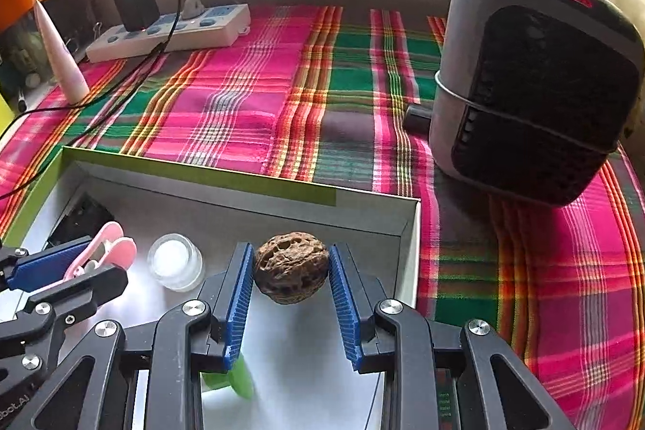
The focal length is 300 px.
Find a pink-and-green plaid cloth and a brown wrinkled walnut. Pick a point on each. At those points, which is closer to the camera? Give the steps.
Pink-and-green plaid cloth: at (308, 100), depth ≈ 22.5 cm
Brown wrinkled walnut: at (291, 263), depth ≈ 10.9 cm
Depths: 10.9 < 22.5
Closer: brown wrinkled walnut
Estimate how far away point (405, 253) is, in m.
0.125
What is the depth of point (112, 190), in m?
0.189
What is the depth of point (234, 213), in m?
0.166
